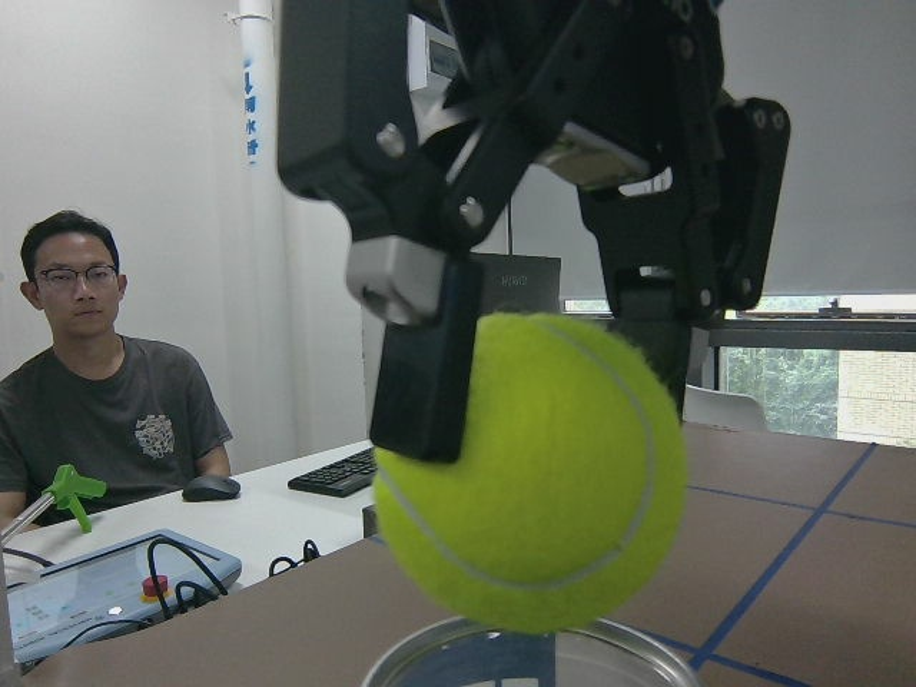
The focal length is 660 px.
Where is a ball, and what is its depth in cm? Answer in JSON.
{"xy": [536, 533], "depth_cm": 12.4}
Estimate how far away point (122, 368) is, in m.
1.48
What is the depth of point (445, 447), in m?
0.12
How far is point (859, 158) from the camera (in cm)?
219.9
